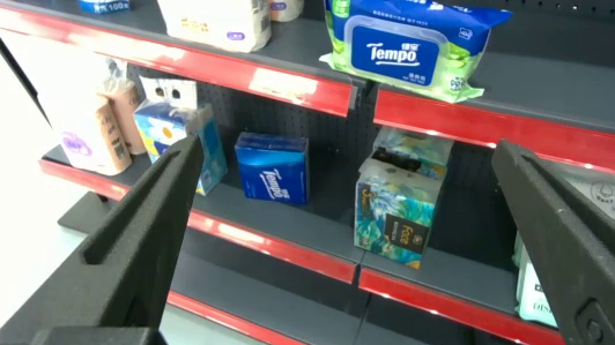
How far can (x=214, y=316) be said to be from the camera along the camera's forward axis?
1208 millimetres

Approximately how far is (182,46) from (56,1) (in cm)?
34.3

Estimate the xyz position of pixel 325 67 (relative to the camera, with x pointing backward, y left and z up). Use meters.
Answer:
(-0.471, -0.023, 0.132)

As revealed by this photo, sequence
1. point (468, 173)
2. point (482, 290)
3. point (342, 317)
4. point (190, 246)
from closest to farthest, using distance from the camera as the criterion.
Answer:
point (482, 290)
point (468, 173)
point (342, 317)
point (190, 246)

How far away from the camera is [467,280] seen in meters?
0.70

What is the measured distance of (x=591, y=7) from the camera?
1.808 feet

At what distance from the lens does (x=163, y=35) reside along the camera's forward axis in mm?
559

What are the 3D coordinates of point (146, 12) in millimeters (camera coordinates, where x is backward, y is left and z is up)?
(-632, 268, 268)

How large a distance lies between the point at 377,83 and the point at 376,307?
83.1 cm

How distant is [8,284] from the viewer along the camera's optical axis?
4.726ft

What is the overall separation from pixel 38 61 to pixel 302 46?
0.66 meters

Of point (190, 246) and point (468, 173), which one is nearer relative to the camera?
point (468, 173)

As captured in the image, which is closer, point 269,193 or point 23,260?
point 269,193

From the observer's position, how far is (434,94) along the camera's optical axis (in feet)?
1.38

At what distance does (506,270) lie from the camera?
2.334 ft

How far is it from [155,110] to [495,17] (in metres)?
0.70

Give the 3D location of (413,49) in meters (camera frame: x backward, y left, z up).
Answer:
(-0.393, -0.112, 0.131)

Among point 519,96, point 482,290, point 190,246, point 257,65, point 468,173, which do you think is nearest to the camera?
point 519,96

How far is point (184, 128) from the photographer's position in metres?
0.79

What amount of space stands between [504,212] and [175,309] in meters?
1.03

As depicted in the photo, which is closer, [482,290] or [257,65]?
[257,65]

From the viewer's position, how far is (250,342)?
114.3 cm

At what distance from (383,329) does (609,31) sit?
866 millimetres
